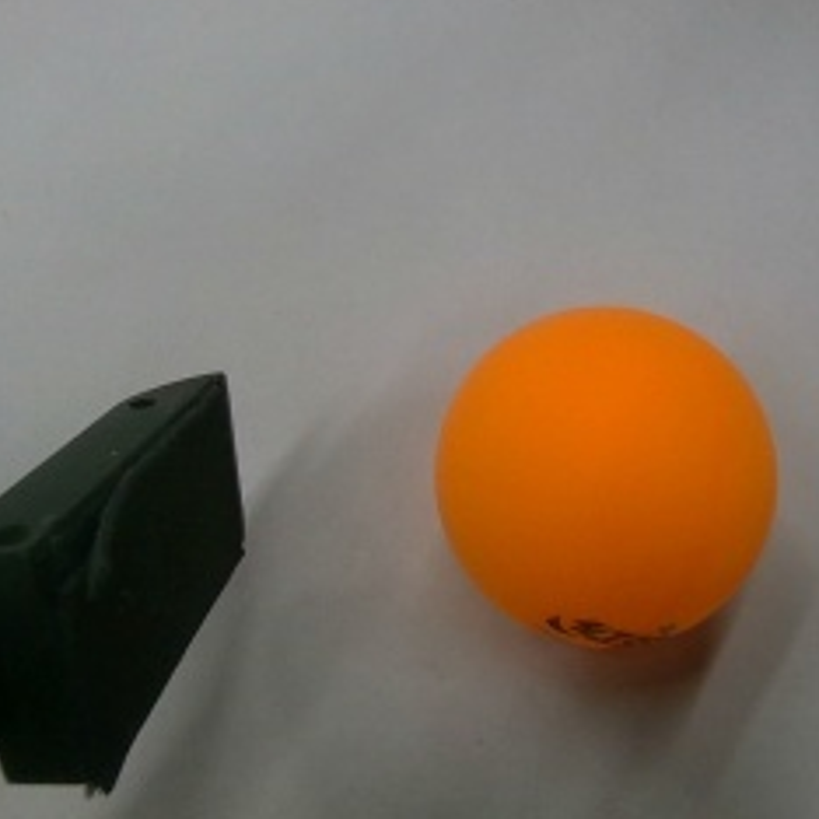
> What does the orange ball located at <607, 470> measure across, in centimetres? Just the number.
3.7
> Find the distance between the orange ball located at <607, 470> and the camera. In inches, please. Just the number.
2.9
